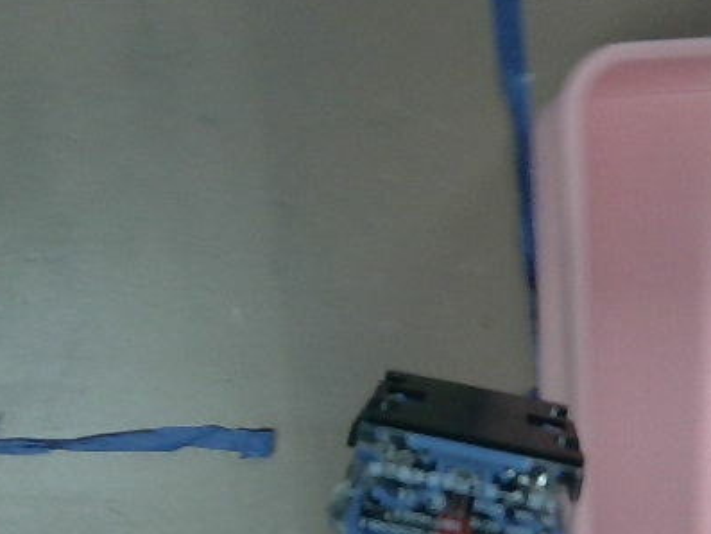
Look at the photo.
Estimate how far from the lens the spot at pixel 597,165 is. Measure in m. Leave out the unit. 0.291
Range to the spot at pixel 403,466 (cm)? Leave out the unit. 13.2
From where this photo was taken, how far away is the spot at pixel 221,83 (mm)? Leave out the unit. 295
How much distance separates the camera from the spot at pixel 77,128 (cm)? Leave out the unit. 30.0
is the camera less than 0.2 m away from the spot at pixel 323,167 No.
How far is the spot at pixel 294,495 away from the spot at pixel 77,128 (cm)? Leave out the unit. 15.8
